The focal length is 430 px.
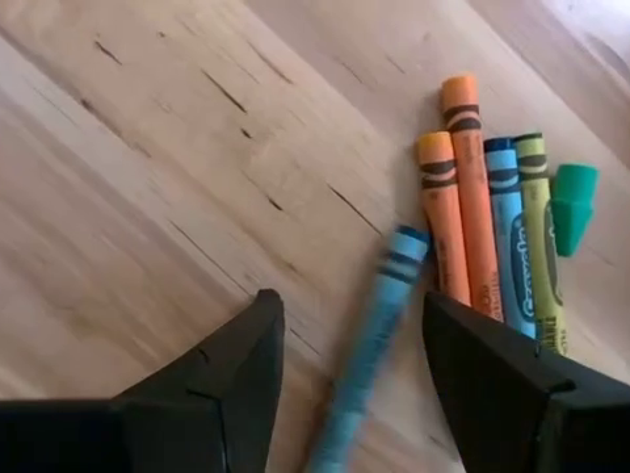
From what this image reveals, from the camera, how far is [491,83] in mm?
117

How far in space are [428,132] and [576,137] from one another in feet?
0.15

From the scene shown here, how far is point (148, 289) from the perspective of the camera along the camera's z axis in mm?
106

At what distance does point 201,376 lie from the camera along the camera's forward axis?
0.205 feet

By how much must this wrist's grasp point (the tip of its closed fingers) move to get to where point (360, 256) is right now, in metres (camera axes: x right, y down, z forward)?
(0.000, -0.013, 0.004)

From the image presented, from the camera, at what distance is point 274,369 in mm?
89

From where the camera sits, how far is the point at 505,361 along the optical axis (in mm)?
68

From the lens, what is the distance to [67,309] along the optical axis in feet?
0.34

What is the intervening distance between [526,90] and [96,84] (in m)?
0.11

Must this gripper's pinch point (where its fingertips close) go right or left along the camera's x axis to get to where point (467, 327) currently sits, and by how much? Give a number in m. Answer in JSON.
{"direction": "right", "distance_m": 0.018}

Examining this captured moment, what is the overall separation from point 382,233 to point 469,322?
1.45 inches

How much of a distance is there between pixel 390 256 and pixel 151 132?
68 mm

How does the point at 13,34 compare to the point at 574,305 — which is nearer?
the point at 13,34

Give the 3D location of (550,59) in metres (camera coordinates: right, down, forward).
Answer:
(0.067, -0.050, 0.120)

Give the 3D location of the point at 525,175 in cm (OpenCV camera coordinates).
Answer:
(5.7, -1.6, 11.4)

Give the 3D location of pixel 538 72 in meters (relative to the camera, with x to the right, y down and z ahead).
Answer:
(0.064, -0.046, 0.119)

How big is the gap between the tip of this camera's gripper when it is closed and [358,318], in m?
0.006

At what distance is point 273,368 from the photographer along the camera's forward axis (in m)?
0.09

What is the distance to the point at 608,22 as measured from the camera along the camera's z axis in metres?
0.12

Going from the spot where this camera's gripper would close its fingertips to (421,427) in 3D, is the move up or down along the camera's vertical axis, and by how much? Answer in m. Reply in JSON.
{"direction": "down", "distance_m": 0.034}

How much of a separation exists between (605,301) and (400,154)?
7.5 centimetres

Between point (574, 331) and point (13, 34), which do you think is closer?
point (13, 34)

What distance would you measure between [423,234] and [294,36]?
0.202 ft

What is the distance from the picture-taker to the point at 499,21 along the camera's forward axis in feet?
0.39
